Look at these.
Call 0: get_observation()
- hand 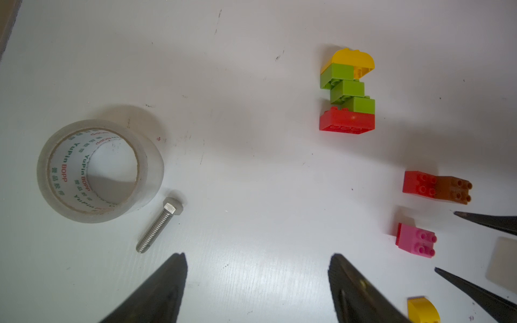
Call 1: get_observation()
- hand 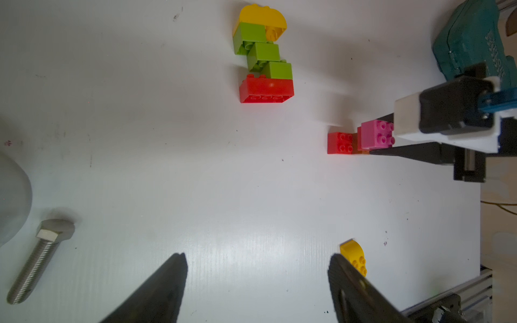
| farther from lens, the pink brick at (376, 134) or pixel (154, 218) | pink brick at (376, 134) |
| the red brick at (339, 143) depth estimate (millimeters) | 281 |
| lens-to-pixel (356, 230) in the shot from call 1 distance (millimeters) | 317 |
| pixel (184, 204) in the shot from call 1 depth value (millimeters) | 210 |
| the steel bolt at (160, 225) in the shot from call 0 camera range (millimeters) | 210 |
